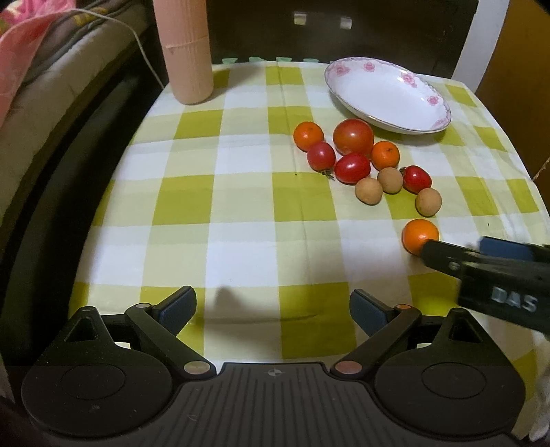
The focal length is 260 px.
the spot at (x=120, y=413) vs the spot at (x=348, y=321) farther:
the spot at (x=348, y=321)
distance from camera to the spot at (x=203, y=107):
298 mm
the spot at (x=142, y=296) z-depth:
183 mm
